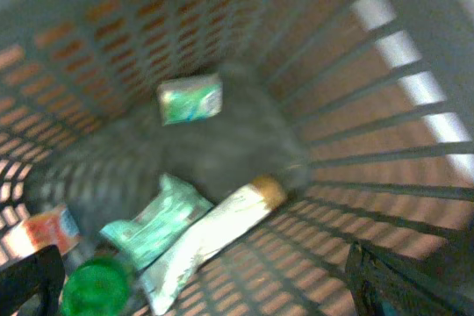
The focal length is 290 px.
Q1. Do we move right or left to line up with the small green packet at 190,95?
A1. Hmm, left.

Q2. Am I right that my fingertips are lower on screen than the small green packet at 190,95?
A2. Yes.

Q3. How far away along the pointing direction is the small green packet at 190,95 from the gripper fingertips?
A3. That'd be 29.1 cm.

